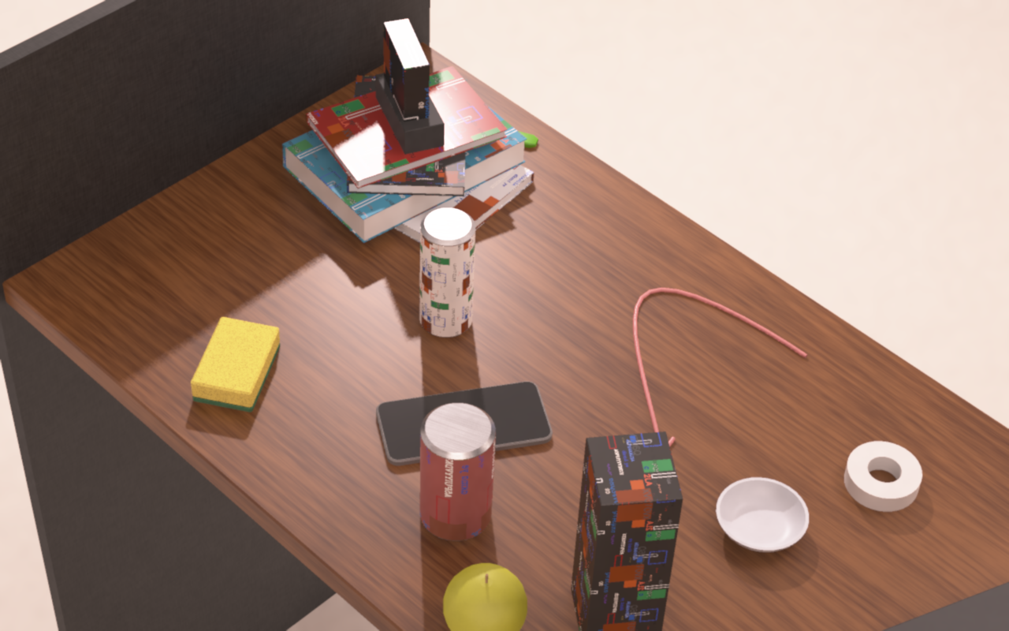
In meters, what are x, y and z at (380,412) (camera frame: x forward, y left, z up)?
(1.879, 0.119, -0.093)

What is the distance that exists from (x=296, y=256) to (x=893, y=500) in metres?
0.660

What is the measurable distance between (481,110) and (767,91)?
1721 mm

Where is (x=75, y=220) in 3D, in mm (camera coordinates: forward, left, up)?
(2025, 444, 98)

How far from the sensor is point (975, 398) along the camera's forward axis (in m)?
3.188

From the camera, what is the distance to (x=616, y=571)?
1619 millimetres

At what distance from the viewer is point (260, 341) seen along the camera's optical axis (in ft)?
6.272

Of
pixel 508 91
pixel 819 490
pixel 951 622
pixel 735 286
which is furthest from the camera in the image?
pixel 508 91

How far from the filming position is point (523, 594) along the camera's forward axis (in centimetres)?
168.1

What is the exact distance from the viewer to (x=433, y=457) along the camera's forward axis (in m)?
1.707

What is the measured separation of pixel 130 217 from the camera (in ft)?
6.790

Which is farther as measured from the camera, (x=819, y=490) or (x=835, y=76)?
(x=835, y=76)

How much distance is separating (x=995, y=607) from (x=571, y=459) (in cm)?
40.9

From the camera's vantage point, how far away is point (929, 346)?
3267 mm

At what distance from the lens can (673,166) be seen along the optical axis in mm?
3564

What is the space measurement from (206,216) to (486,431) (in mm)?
511

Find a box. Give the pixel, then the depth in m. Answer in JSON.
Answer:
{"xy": [625, 532], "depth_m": 1.583}

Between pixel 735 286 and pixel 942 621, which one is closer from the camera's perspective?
pixel 942 621

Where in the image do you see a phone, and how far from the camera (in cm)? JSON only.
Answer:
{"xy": [500, 401], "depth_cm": 189.4}
